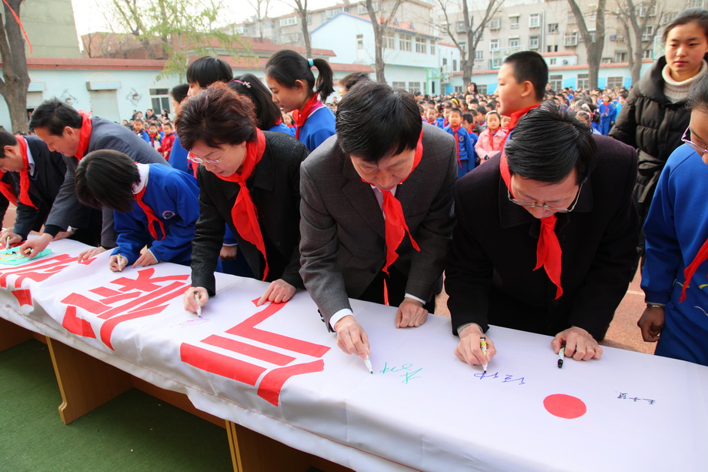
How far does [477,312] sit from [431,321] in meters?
0.17

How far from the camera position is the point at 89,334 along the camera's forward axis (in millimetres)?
1589

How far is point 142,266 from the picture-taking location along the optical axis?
6.82 ft

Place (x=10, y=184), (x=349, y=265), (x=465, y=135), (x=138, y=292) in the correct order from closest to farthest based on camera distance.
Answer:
1. (x=349, y=265)
2. (x=138, y=292)
3. (x=10, y=184)
4. (x=465, y=135)

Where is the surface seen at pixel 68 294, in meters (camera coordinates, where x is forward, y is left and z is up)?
(1.79, 1.12, -0.23)

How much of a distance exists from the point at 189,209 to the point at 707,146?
180 cm

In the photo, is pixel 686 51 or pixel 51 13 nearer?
pixel 686 51

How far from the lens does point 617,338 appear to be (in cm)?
246

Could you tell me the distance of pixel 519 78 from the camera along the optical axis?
2.20 m

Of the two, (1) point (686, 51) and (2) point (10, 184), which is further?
(2) point (10, 184)

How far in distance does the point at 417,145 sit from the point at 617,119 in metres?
1.57

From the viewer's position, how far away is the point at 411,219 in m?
1.35

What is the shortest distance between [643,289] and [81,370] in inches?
86.4

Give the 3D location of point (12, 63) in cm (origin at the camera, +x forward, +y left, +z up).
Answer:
(872, 652, 329)

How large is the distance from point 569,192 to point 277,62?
1573mm

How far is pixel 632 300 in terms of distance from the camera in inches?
114

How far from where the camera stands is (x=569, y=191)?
1.02 metres

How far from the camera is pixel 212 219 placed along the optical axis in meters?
1.71

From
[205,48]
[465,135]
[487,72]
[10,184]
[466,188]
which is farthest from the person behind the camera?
[487,72]

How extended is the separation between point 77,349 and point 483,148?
14.6ft

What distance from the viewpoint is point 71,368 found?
78.2 inches

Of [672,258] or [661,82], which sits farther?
[661,82]

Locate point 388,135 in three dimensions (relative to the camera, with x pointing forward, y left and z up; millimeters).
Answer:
(1002, -75, 221)
